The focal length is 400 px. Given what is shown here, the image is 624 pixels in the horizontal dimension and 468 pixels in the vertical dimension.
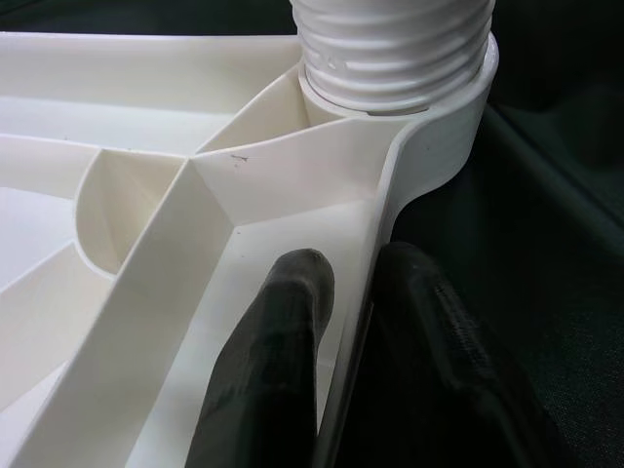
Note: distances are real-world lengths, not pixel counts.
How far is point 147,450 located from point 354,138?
0.11 m

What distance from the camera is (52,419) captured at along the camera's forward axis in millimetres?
91

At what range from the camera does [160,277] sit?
12.2cm

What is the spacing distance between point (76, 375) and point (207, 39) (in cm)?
13.5

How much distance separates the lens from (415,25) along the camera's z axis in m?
0.09

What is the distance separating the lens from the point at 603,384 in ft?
0.30

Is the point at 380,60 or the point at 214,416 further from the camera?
the point at 380,60

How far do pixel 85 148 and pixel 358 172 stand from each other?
0.10 meters

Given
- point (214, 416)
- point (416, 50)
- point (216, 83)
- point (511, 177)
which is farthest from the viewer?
point (216, 83)

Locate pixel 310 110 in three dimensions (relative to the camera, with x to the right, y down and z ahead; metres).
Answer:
(-0.001, -0.041, 0.134)

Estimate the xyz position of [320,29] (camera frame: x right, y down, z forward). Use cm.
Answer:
(0.1, -5.1, 10.0)

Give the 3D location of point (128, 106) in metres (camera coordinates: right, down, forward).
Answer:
(-0.099, -0.067, 0.210)

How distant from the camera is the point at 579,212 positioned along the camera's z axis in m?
0.12

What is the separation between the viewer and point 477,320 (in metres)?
0.07

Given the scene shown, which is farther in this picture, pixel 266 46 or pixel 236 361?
pixel 266 46

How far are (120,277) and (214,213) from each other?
0.05m

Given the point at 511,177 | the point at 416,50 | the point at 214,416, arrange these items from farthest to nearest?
the point at 511,177
the point at 416,50
the point at 214,416

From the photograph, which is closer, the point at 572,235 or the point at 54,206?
the point at 572,235

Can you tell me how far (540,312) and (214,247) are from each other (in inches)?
4.20

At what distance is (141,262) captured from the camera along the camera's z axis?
11.4cm

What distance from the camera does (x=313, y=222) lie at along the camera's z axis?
0.14 m

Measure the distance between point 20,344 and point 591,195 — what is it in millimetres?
188

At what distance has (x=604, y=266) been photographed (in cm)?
10.7
